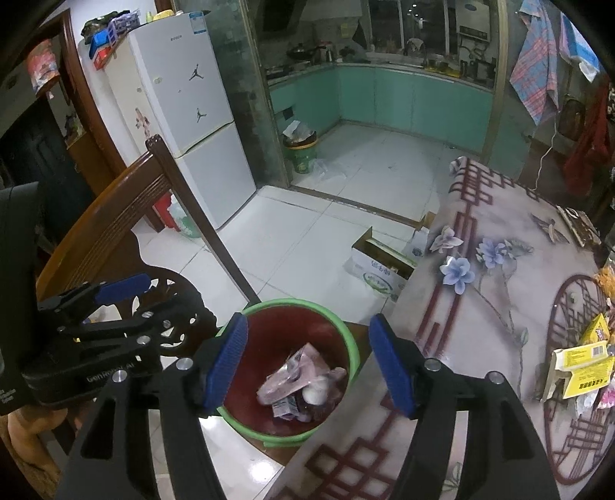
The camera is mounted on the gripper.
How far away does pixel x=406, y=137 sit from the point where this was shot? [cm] 209.0 cm
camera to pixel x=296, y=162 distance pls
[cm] 175.9 cm
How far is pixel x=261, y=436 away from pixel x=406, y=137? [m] 2.626 m
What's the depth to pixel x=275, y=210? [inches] 62.8 in
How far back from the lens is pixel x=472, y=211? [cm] 36.7 cm
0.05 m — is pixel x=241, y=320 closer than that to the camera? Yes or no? no
